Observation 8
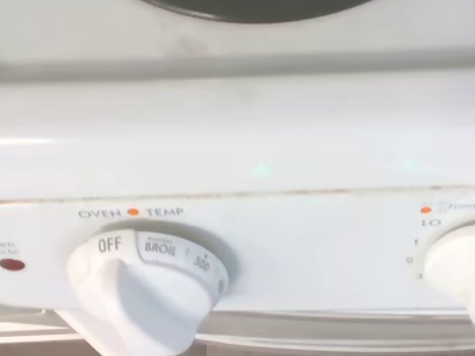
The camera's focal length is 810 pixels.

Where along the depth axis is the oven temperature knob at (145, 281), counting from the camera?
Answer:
Approx. 293 mm.
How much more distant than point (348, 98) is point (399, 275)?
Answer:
Approx. 65 mm.
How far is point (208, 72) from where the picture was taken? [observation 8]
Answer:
Approx. 266 mm.
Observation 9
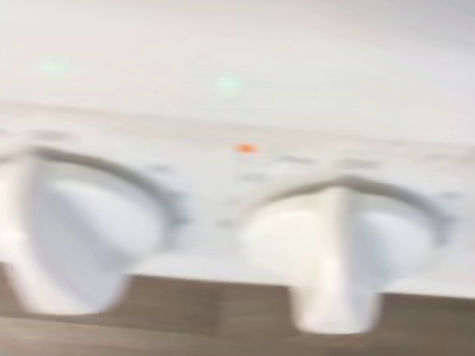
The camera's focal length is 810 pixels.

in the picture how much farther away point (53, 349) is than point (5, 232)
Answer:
Approx. 898 mm.
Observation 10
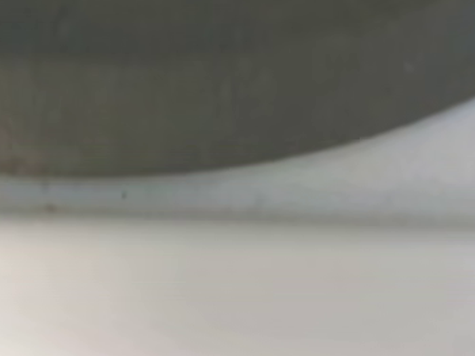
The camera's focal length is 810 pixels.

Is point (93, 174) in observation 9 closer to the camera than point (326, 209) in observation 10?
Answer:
No.
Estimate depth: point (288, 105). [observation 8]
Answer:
Approx. 256 mm.
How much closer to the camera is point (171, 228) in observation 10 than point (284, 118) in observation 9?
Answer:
65 mm.
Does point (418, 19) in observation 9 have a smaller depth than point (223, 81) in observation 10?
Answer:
No.
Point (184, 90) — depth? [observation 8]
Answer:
Approx. 258 mm.
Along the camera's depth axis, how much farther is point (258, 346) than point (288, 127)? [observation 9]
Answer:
Approx. 909 mm.
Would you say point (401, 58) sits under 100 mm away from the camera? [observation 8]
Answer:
No.
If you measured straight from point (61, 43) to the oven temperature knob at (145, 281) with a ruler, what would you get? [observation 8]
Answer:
Approx. 87 mm.
